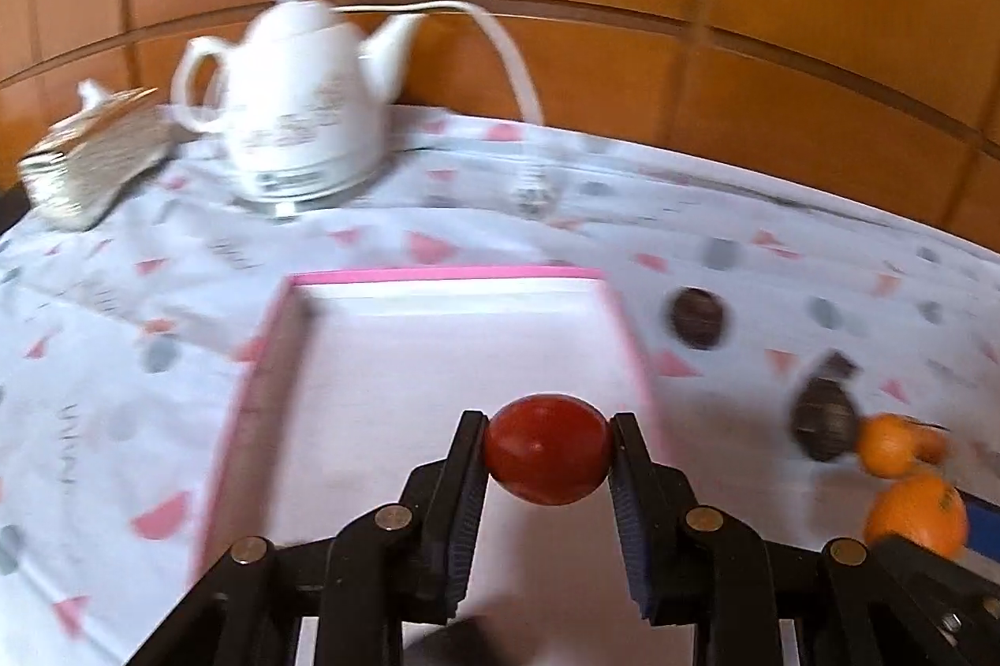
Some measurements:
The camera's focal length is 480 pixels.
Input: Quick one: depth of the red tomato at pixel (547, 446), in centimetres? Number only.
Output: 10.4
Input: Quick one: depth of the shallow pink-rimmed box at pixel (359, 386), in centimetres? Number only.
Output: 23.5
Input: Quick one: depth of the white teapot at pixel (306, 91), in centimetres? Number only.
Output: 31.4
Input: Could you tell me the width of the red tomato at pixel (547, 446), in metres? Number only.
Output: 0.030
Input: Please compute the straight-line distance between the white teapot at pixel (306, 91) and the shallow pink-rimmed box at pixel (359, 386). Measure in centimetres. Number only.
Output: 23.5
